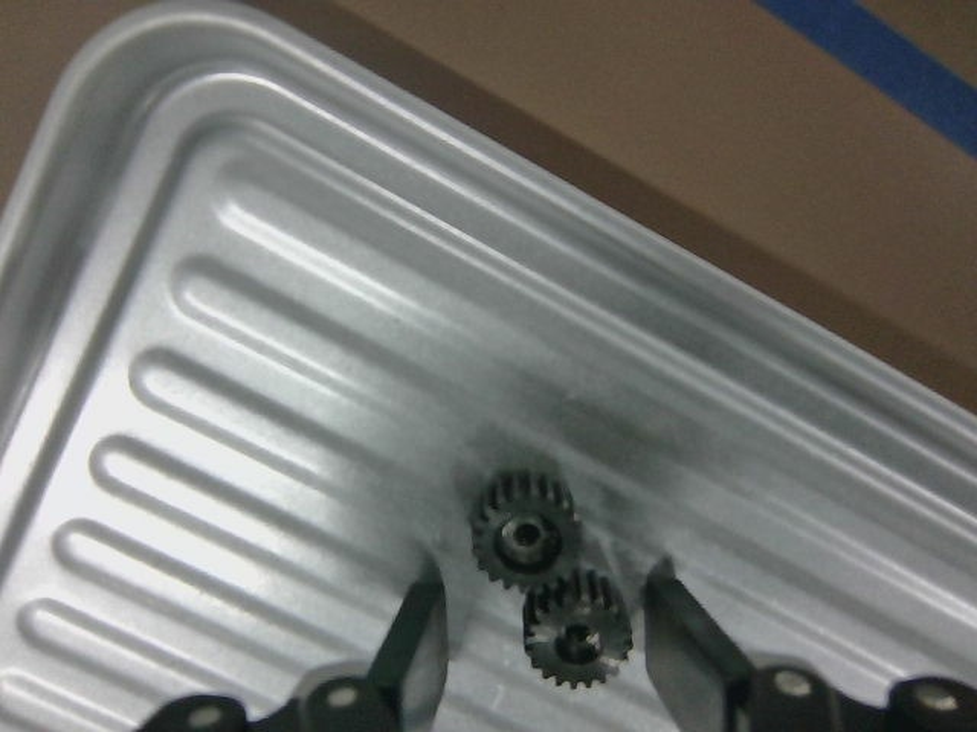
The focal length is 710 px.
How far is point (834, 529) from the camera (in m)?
0.147
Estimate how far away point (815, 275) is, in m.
0.140
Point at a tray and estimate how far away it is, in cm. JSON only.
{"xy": [299, 308], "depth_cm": 13.9}
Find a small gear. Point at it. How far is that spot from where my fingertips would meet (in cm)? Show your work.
Where the fingertips would meet: pixel (544, 623), depth ≈ 16.0 cm
Small gear: pixel (574, 616), depth ≈ 13.7 cm
Forward = object depth − fingertip depth = 13.7 − 16.0 = -2.3 cm
Right of the fingertips ≈ 0.4 cm
Down from the fingertips ≈ -1.0 cm
Distance = √(forward² + right² + down²) = √((-2.3)² + 0.4² + (-1.0)²) = 2.5 cm
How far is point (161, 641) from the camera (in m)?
0.152
